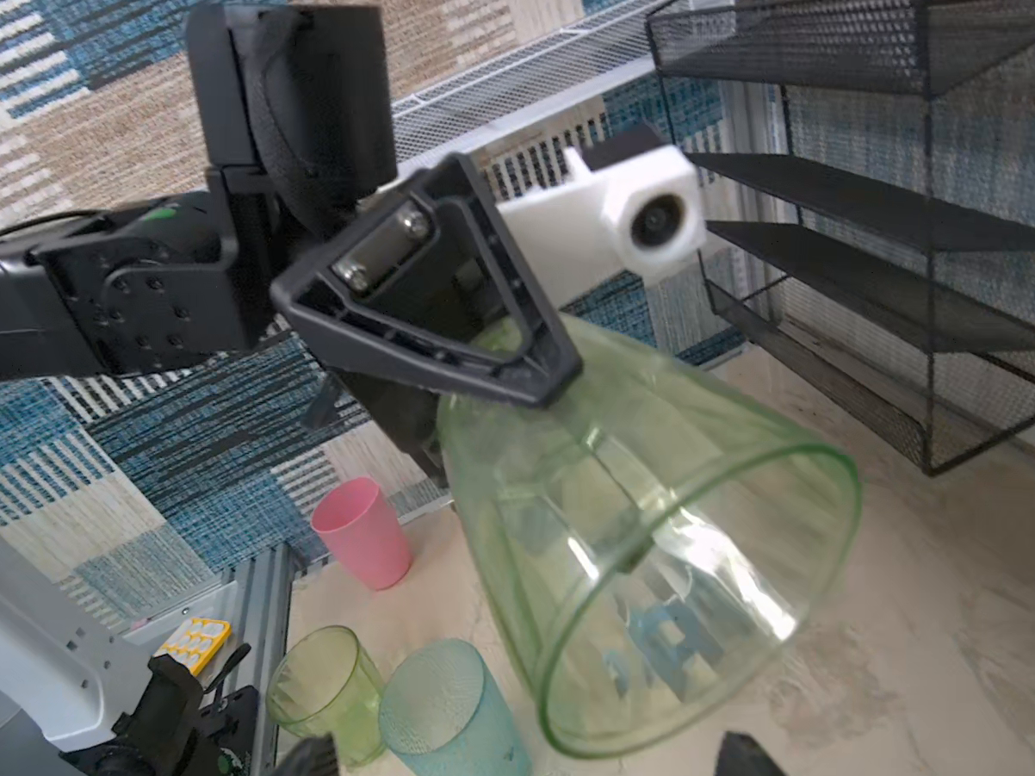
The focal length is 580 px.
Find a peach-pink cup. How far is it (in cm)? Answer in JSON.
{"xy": [353, 521], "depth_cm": 59.7}
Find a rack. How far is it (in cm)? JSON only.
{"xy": [950, 162], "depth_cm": 48.8}
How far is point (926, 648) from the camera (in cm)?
41.7
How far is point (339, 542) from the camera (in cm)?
61.2
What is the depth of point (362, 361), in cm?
15.9
